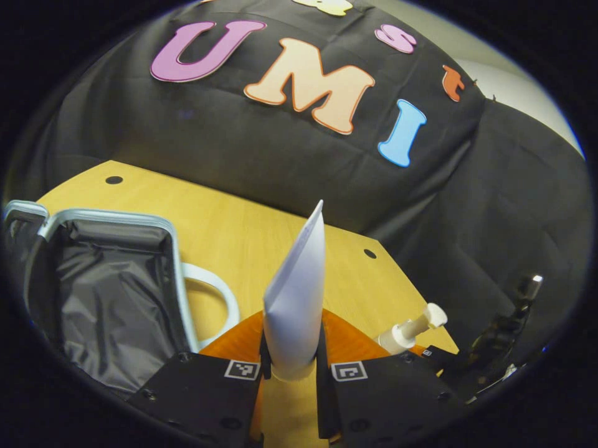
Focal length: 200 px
Not the pixel distance, the real one: how far is the wooden table located at (248,230) from pixel (417,254)?
=> 65.1 centimetres
i need the depth for pixel (316,93)
=> 41.5 centimetres
Now determine: pixel (417,254) or pixel (367,105), which is farther from the camera?
=> pixel (417,254)
